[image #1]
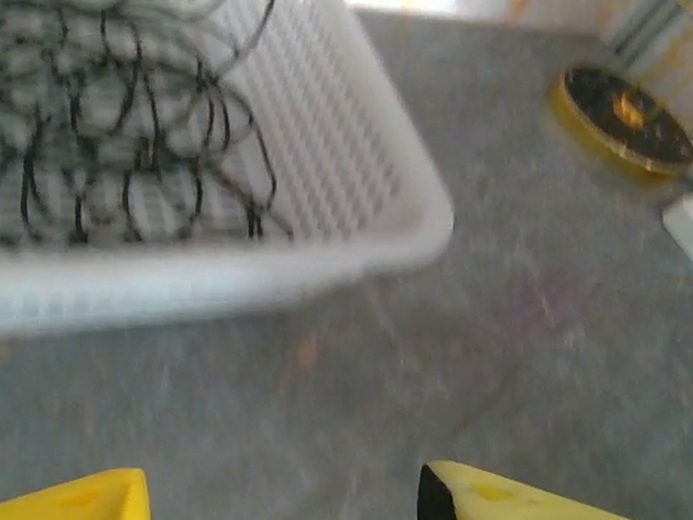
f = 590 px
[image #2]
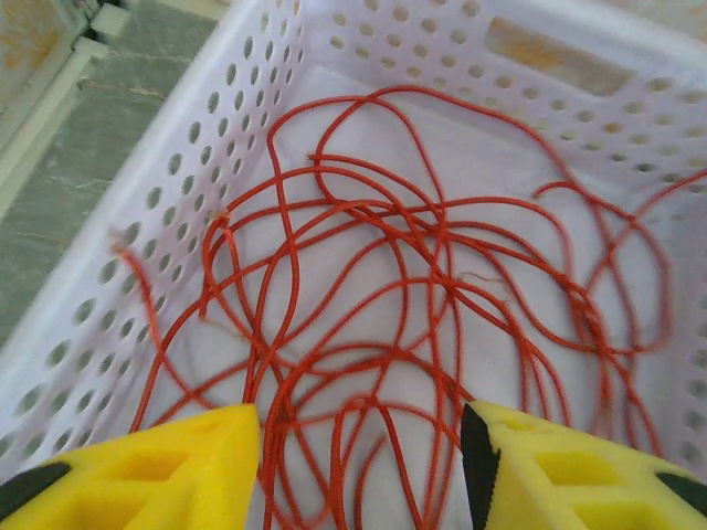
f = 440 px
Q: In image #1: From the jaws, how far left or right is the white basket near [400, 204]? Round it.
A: 0.06 m to the right
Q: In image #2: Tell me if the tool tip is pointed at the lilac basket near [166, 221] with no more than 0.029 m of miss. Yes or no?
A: No
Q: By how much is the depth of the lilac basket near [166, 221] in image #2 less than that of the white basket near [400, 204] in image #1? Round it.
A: 0.13 m
